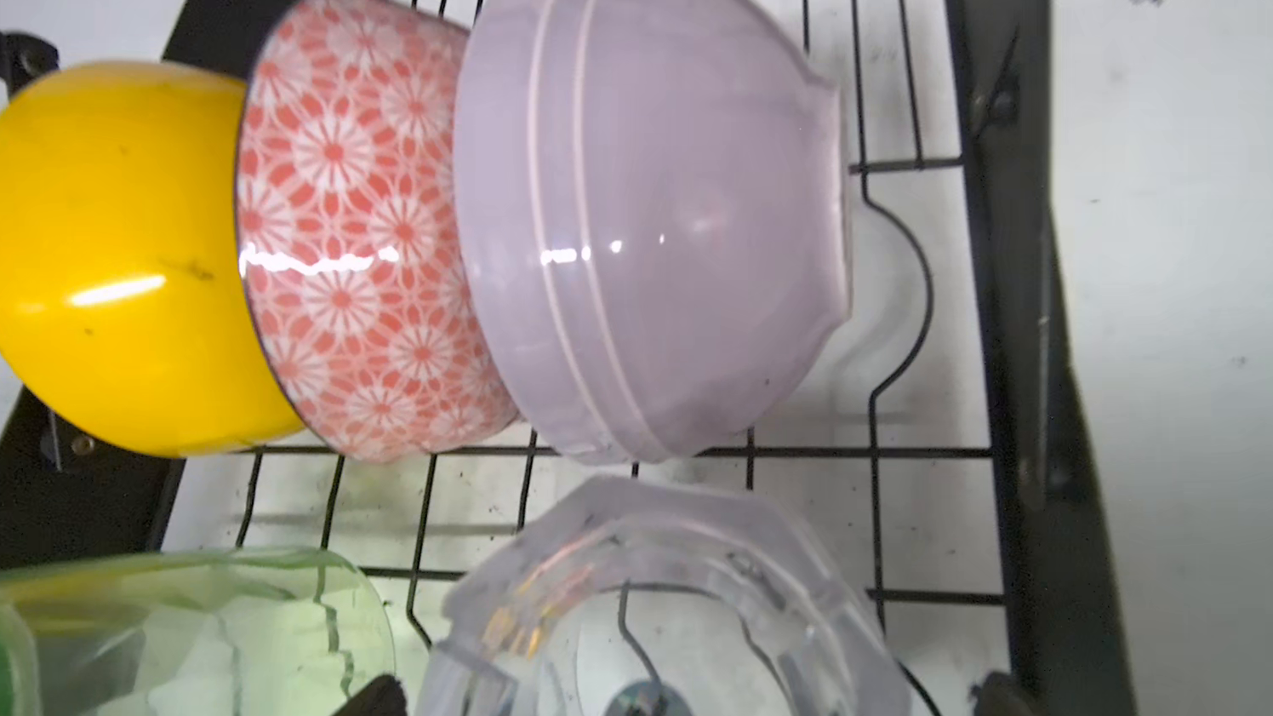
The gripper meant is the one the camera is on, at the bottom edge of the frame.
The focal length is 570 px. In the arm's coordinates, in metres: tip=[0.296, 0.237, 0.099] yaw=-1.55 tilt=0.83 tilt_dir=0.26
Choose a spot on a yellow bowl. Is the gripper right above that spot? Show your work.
Yellow bowl: at (100, 257)
Spot straight below the gripper: (756, 648)
Gap right in the image ≈ -0.133 m
Gap up in the image ≈ 0.084 m
Image right, in the arm's axes = (cos(yaw), sin(yaw)) = (cos(-1.55), sin(-1.55)) = (0.021, -1.000)
Image up, in the arm's axes = (-sin(yaw), cos(yaw)) = (1.000, 0.021)
Move = gap right × image right + gap up × image up = -0.133 × (0.021, -1.000) + 0.084 × (1.000, 0.021) = (0.081, 0.135) m
Goal = tip + move = (0.296, 0.237) + (0.081, 0.135) = (0.377, 0.372) m
Length of the move = √(0.081² + 0.135²) = 0.157 m
Lined up (within 0.02 m)? 0.157 ≥ 0.02, so no
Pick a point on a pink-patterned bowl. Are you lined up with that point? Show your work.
Pink-patterned bowl: at (345, 186)
Spot straight below the gripper: (756, 648)
Gap right in the image ≈ -0.061 m
Gap up in the image ≈ 0.085 m
Image right, in the arm's axes = (cos(yaw), sin(yaw)) = (cos(-1.55), sin(-1.55)) = (0.021, -1.000)
Image up, in the arm's axes = (-sin(yaw), cos(yaw)) = (1.000, 0.021)
Move = gap right × image right + gap up × image up = -0.061 × (0.021, -1.000) + 0.085 × (1.000, 0.021) = (0.084, 0.063) m
Goal = tip + move = (0.296, 0.237) + (0.084, 0.063) = (0.380, 0.300) m
Length of the move = √(0.084² + 0.063²) = 0.105 m
Lined up (within 0.02 m)? 0.105 ≥ 0.02, so no
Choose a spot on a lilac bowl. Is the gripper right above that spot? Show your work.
Lilac bowl: at (651, 214)
Spot straight below the gripper: (756, 648)
Gap right in the image ≈ 0.000 m
Gap up in the image ≈ 0.073 m
Image right, in the arm's axes = (cos(yaw), sin(yaw)) = (cos(-1.55), sin(-1.55)) = (0.021, -1.000)
Image up, in the arm's axes = (-sin(yaw), cos(yaw)) = (1.000, 0.021)
Move = gap right × image right + gap up × image up = 0.000 × (0.021, -1.000) + 0.073 × (1.000, 0.021) = (0.073, 0.002) m
Goal = tip + move = (0.296, 0.237) + (0.073, 0.002) = (0.369, 0.239) m
Length of the move = √(0.073² + 0.002²) = 0.073 m
Lined up (within 0.02 m)? 0.073 ≥ 0.02, so no
